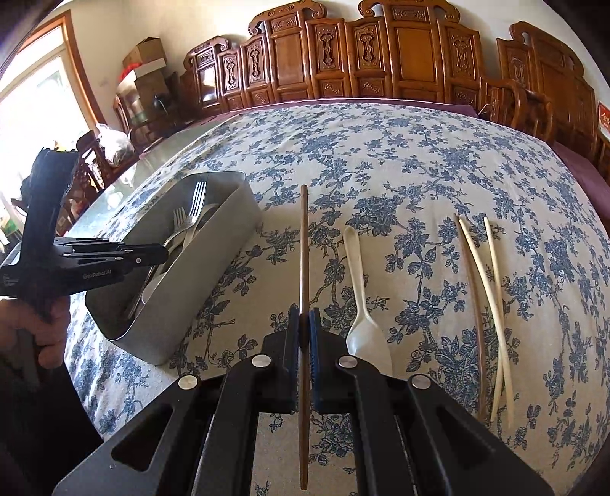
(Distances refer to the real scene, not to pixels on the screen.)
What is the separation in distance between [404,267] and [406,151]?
8.73 inches

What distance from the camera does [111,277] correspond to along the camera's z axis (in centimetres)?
13.7

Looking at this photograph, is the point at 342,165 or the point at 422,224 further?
the point at 342,165

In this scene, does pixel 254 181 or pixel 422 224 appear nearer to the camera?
pixel 422 224

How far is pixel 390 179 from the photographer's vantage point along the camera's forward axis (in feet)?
0.869

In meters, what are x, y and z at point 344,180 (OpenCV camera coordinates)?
(0.051, -0.096, 0.279)

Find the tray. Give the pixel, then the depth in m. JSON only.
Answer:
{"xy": [213, 267], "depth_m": 0.202}

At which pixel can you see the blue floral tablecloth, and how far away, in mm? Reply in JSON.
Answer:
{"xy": [419, 160], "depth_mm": 284}

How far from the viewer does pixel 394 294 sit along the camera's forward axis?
0.169 meters

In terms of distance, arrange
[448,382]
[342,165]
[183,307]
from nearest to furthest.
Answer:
[448,382] → [183,307] → [342,165]

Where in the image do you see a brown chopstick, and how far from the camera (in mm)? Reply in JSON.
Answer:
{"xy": [478, 324], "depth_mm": 132}

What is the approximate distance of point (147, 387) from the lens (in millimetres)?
150

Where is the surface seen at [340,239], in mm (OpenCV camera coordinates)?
(34, -17, 217)

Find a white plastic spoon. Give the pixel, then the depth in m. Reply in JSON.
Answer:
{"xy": [362, 298], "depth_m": 0.161}

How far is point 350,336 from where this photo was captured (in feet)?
0.458

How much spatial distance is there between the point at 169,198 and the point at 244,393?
27.5 cm

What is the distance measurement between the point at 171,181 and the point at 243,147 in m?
0.165

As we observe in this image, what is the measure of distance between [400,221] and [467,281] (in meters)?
0.089

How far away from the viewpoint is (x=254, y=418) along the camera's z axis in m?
0.058

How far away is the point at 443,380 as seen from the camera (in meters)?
0.118

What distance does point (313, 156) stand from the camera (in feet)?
1.073
